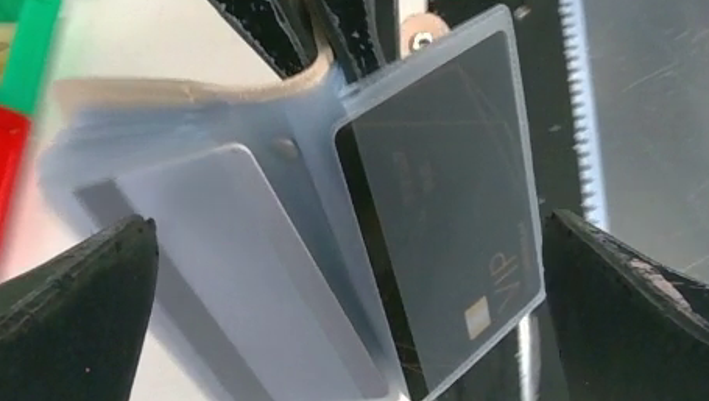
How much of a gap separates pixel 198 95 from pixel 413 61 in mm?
46

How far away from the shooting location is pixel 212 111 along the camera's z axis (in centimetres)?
13.6

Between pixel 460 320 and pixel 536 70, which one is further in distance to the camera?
pixel 536 70

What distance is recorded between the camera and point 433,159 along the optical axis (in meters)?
0.155

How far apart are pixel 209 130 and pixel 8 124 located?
442 millimetres

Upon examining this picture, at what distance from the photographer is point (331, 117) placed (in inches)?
5.36

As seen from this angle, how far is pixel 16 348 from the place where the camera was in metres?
0.089

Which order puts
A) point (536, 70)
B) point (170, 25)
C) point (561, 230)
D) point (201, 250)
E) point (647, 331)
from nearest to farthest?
point (647, 331) < point (561, 230) < point (201, 250) < point (536, 70) < point (170, 25)

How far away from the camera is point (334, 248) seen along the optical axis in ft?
0.502

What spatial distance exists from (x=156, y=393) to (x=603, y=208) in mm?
346

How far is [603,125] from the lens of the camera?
0.525 metres

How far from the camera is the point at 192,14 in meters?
0.583

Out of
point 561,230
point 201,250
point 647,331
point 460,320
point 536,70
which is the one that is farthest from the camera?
point 536,70

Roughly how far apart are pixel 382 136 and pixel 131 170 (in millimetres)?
54

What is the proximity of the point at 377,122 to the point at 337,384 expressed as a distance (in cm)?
7.8

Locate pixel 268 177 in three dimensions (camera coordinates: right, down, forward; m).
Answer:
(-0.018, -0.005, 0.141)

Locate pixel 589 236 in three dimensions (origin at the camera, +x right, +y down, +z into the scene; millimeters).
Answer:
(43, 6, 125)

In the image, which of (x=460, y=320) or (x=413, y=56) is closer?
(x=413, y=56)

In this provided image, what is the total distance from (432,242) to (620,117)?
16.44 inches

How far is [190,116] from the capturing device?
13.8cm

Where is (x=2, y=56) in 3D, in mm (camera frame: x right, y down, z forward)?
(-305, -124, 572)

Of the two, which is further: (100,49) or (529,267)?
(100,49)

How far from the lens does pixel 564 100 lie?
53.3 centimetres
